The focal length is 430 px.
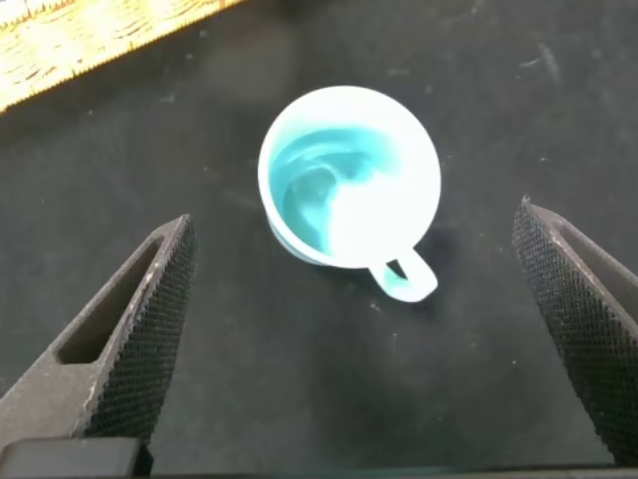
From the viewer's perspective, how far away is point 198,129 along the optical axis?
10.58 inches

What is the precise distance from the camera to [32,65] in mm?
235

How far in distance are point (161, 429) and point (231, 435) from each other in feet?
0.135

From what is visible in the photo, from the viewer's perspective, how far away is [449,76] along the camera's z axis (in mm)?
294

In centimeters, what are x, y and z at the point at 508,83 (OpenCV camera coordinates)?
(13.3, -11.0, 29.9)

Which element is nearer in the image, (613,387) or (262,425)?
(613,387)

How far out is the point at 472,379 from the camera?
0.277 meters

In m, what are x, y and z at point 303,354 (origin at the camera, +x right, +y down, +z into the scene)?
(-0.009, 0.071, 0.264)

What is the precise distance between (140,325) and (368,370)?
0.675ft

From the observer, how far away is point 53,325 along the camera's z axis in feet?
0.815

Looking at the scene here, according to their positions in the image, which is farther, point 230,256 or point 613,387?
point 230,256

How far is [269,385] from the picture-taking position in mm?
260

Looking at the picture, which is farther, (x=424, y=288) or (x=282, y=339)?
(x=282, y=339)

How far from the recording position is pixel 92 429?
6.7 centimetres

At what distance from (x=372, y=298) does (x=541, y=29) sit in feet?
0.753

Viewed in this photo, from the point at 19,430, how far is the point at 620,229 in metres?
0.352

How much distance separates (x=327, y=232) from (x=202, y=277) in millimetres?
82

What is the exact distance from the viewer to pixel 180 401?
0.253 m

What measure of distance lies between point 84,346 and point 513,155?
0.953 ft

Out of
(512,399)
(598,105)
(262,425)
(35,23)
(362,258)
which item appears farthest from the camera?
(598,105)

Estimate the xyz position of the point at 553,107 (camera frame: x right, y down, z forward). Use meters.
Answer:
(0.167, -0.094, 0.302)

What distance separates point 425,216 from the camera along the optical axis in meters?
0.185

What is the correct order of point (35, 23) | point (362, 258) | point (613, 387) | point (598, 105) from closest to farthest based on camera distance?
point (613, 387) → point (362, 258) → point (35, 23) → point (598, 105)
